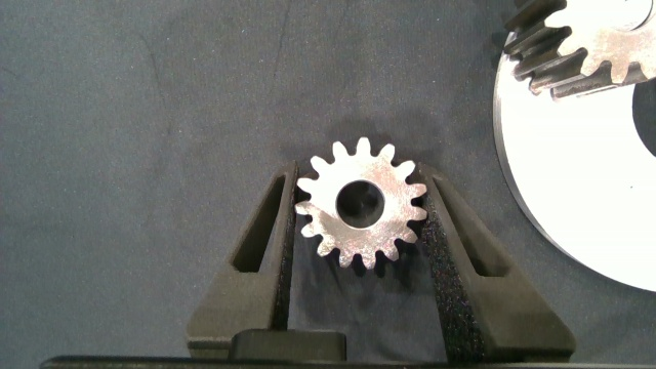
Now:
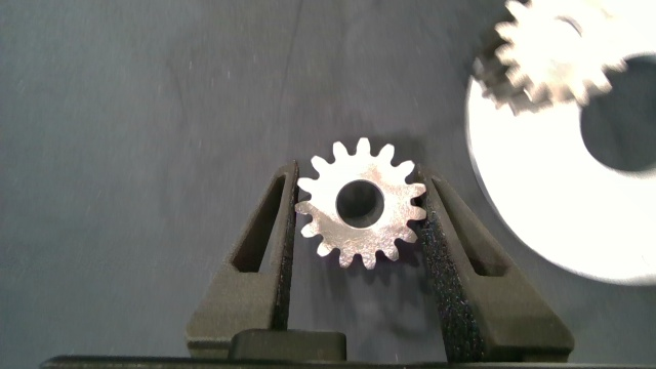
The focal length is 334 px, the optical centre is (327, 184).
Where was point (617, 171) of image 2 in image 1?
out of view
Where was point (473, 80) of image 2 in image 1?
[504, 57]
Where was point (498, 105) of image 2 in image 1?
[535, 87]
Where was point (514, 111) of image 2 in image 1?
[553, 95]
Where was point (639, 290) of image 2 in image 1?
out of view
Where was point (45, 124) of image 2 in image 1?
[1, 107]
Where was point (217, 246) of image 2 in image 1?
[203, 248]
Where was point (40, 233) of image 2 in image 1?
[2, 232]
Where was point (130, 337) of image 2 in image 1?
[108, 348]
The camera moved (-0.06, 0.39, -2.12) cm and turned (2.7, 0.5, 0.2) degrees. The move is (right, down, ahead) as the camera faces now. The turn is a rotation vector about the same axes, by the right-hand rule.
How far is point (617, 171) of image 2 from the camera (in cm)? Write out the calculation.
In image 1: out of view, so can't triangulate
Depth by eye ~ 14.4 cm
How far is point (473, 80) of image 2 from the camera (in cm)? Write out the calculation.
In image 1: (504, 57)
Lens distortion: small
Without the rotation = (504, 57) rotated by (-2.7, -0.5, -0.2) degrees = (497, 75)
Disparity in x = 497 - 473 = 24 px
Pixels from centre = 497 - 327 = 170 px
Depth = (focal length * move right - pixels from centre * move ahead) / disparity = (334 * (-0.06) - 170 * (-2.12)) / 24 = (-20.04 - (-360.4)) / 24 = 340.36 / 24 = 14.2 cm
